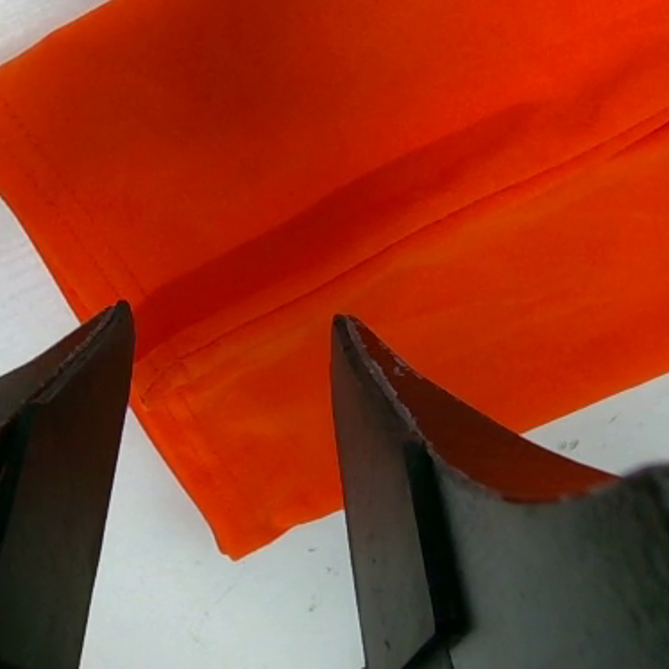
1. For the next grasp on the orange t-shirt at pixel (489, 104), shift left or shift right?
Right
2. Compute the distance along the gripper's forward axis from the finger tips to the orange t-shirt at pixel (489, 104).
Around 0.092 m
